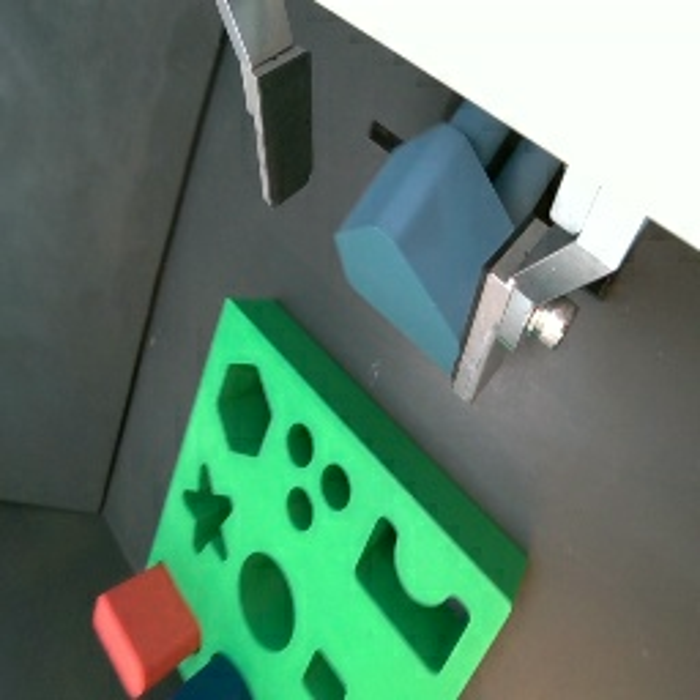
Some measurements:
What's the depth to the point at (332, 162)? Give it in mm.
312 mm.

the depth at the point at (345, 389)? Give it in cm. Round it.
29 cm.

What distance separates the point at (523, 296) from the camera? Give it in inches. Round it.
4 in.

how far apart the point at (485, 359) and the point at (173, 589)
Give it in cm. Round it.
32 cm.

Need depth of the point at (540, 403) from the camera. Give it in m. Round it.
0.24 m.

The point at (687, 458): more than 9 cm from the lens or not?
Yes.

